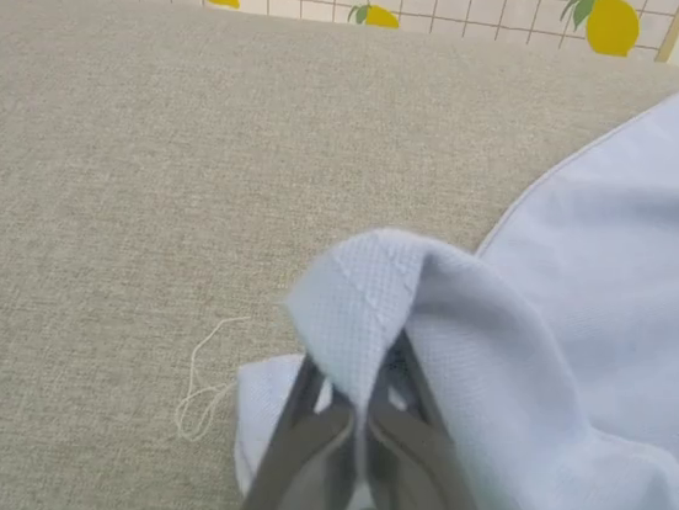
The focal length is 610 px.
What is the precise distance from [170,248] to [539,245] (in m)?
0.152

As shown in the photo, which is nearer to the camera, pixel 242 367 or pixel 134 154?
pixel 242 367

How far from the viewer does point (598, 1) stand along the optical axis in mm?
881

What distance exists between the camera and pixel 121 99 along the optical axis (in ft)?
1.043

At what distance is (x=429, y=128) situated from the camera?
31.8cm

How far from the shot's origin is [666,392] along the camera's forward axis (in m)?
0.203

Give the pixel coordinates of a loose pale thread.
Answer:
(208, 397)

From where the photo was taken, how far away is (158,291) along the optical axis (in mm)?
223

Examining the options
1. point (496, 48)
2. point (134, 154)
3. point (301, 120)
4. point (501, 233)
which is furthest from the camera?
point (496, 48)

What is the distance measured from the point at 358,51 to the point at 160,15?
14.2 centimetres

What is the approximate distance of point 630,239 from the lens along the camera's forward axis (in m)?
0.261

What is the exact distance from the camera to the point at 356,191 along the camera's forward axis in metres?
0.274

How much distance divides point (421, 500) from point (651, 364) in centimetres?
17.8

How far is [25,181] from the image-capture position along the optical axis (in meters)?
0.266

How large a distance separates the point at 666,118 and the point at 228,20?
28.5cm

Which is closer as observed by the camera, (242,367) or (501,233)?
(242,367)

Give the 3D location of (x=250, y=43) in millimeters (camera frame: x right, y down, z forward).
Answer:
(-56, -133, 387)

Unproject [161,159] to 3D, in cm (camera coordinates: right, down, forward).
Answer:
(-8.2, -4.4, 28.0)
